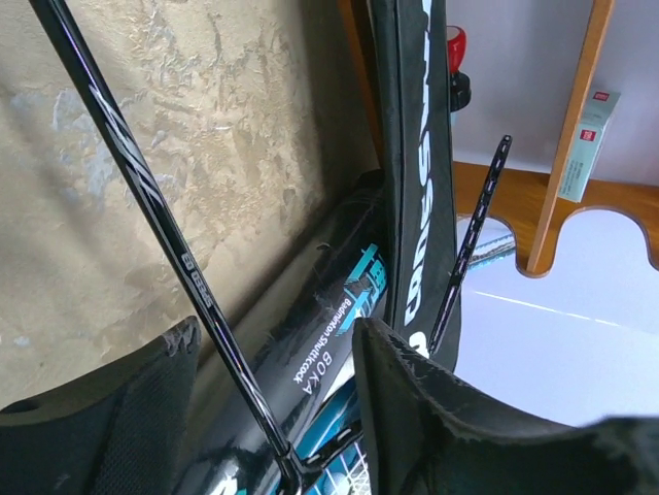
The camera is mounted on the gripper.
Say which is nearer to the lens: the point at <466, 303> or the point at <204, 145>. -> The point at <204, 145>
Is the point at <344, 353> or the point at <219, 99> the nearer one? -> The point at <219, 99>
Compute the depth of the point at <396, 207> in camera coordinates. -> 10.8 inches
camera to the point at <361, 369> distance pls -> 5.5 inches
